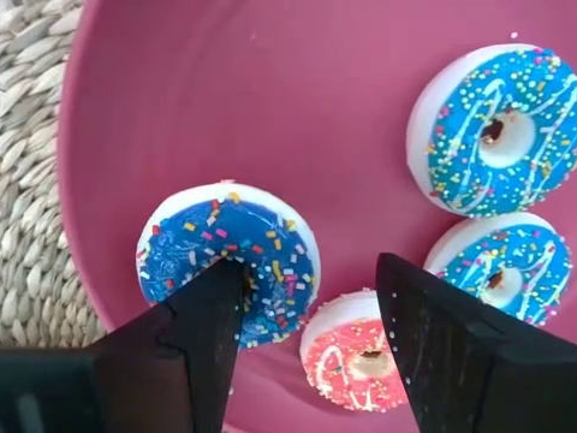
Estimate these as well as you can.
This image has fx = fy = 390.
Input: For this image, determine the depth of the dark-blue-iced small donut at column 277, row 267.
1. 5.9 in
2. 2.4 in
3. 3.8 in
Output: 3.
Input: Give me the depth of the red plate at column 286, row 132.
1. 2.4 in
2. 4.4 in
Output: 2.
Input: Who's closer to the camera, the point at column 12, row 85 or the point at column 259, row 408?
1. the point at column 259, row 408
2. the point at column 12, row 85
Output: 2.
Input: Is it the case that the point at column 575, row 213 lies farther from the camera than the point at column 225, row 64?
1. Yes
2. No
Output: 1.
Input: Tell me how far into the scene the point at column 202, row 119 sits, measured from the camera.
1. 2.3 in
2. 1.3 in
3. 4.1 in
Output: 3.
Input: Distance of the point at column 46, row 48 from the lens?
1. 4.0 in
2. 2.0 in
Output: 1.
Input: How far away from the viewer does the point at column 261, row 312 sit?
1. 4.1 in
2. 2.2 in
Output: 1.
